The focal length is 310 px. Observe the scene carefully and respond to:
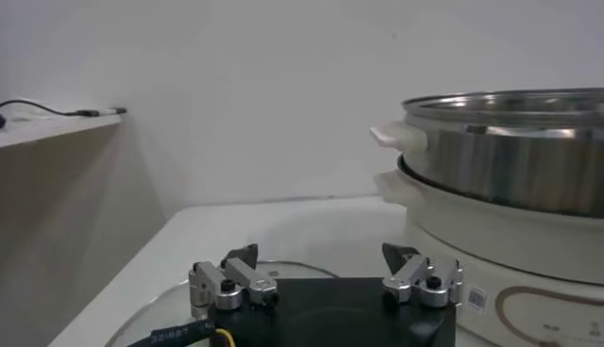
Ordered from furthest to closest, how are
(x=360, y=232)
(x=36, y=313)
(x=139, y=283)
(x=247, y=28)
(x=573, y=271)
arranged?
(x=36, y=313)
(x=247, y=28)
(x=360, y=232)
(x=139, y=283)
(x=573, y=271)

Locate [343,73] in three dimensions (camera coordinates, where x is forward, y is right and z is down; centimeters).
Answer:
(60.9, 7.7, -20.3)

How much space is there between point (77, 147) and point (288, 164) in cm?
45.1

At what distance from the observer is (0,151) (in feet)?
2.155

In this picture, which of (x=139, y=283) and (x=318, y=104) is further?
(x=318, y=104)

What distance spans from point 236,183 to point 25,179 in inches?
18.39

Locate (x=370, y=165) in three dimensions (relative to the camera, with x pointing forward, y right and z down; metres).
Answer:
(0.668, 0.141, -0.024)

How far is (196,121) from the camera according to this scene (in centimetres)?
63.9

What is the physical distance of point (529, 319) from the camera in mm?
257

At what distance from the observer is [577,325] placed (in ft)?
0.797

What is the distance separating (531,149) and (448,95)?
24.0 cm

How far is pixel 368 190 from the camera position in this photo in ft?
2.244

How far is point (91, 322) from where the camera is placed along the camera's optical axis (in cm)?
36.2

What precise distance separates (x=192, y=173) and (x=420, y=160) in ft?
1.671

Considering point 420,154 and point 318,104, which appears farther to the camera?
point 318,104

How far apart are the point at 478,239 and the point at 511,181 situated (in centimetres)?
6.3

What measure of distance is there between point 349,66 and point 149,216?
0.546 meters

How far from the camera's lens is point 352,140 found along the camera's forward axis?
2.136ft

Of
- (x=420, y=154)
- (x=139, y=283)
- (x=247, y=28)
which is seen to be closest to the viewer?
(x=420, y=154)

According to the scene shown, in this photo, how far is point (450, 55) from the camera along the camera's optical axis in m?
0.598

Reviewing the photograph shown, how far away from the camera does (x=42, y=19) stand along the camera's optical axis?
581mm

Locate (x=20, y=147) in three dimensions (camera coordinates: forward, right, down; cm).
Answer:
(65.0, -60.3, -6.1)

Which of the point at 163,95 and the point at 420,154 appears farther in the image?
the point at 163,95
